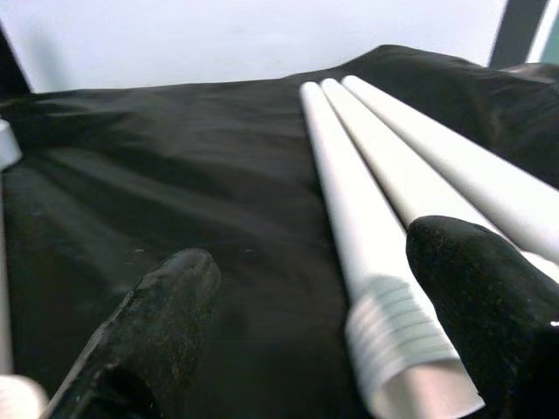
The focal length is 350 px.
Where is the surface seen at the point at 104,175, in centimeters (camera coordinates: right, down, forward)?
(-15.7, -2.6, 31.6)

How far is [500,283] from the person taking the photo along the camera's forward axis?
0.064m

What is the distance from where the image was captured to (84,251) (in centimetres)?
22.4

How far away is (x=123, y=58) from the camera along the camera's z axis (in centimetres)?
56.6

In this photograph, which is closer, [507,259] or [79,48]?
[507,259]

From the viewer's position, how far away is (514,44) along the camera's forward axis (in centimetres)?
56.9

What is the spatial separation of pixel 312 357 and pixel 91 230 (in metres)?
0.177

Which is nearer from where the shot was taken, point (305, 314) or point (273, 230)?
point (305, 314)

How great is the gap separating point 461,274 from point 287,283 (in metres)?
0.133

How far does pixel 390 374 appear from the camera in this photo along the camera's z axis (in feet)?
0.354

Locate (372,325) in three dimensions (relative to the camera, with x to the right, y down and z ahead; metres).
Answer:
(0.033, 0.042, 0.125)

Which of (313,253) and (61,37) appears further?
(61,37)

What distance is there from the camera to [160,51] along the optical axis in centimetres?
56.1

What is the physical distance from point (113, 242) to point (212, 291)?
16.8 centimetres

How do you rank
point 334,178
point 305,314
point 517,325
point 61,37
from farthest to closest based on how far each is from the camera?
point 61,37 > point 334,178 > point 305,314 > point 517,325

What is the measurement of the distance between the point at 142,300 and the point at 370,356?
8.2cm

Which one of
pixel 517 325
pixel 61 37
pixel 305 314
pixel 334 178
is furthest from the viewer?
pixel 61 37

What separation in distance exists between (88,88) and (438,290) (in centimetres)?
65.7

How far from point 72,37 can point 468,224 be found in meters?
0.648

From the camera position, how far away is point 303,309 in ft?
0.590

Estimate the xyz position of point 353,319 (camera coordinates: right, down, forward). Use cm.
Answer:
(2.9, 4.6, 14.2)

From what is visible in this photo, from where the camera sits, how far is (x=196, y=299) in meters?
0.081

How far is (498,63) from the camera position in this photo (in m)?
0.582
